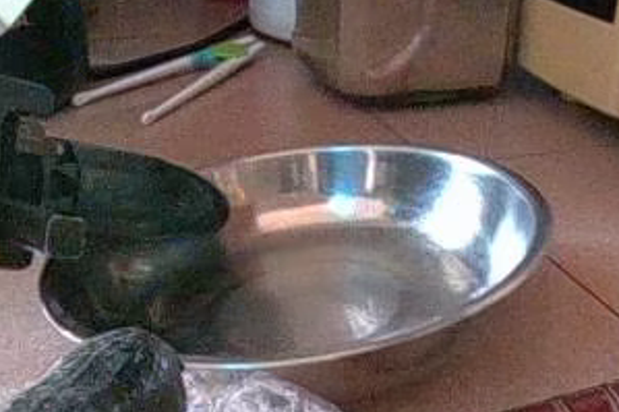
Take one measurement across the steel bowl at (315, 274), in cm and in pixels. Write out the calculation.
Real size ≈ 15.1 cm
Endpoints: (42, 274), (526, 274)
Apparent size = 526 - 42 = 484 px
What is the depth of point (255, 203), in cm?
34.1
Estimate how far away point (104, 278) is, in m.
0.282
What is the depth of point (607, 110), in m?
0.432
